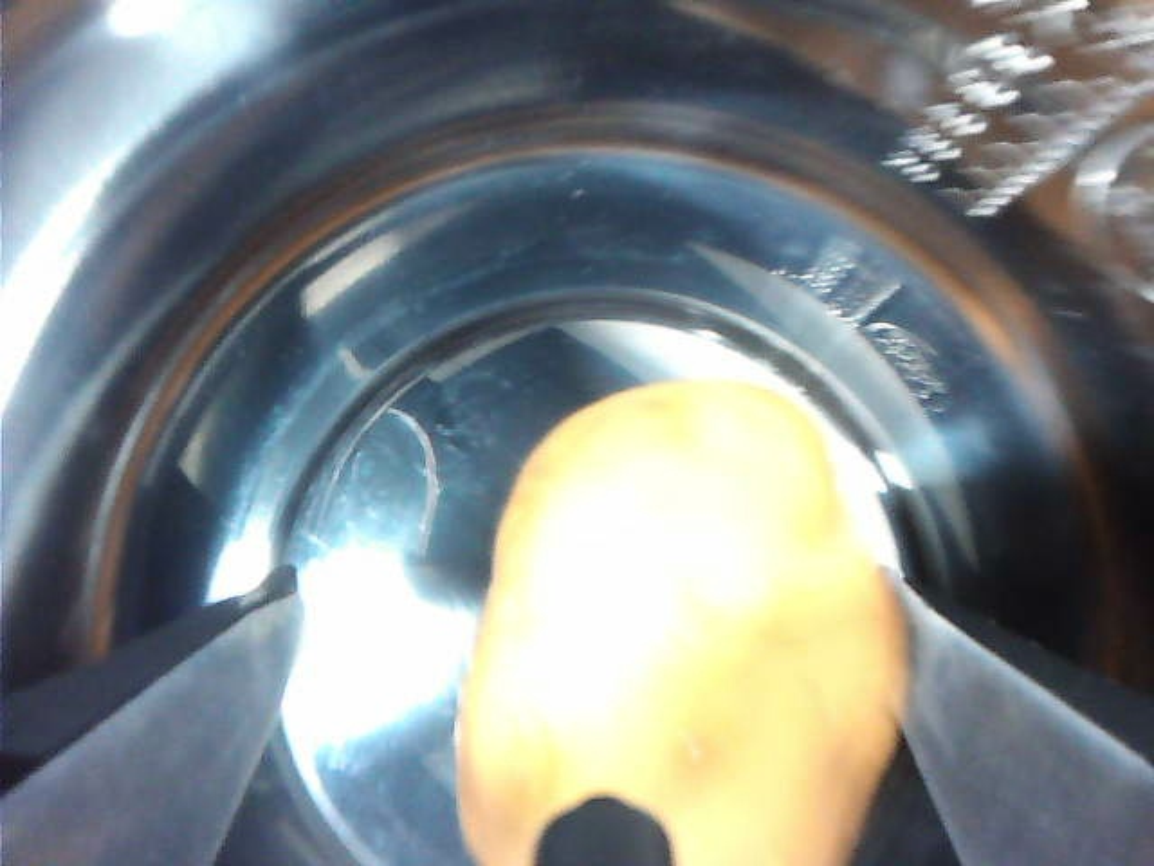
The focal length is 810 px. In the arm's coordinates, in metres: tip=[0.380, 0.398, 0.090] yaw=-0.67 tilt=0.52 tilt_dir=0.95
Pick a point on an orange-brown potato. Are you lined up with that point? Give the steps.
Orange-brown potato: pixel (691, 654)
Where the gripper would land: (590, 587)
Gap right in the picture ≈ 0.012 m
Gap up in the picture ≈ -0.006 m
Picture right, in the arm's axes = (cos(yaw), sin(yaw)) = (cos(-0.67), sin(-0.67)) = (0.784, -0.621)
Picture up, in the arm's axes = (-sin(yaw), cos(yaw)) = (0.621, 0.784)
Move = gap right × picture right + gap up × picture up = 0.012 × (0.784, -0.621) + (-0.006) × (0.621, 0.784) = (0.006, -0.012) m
Target = tip + move = (0.380, 0.398) + (0.006, -0.012) = (0.386, 0.386) m
Length of the move = √(0.006² + (-0.012)²) = 0.013 m
Lined up (within 0.02 m)? 0.013 < 0.02, so yes
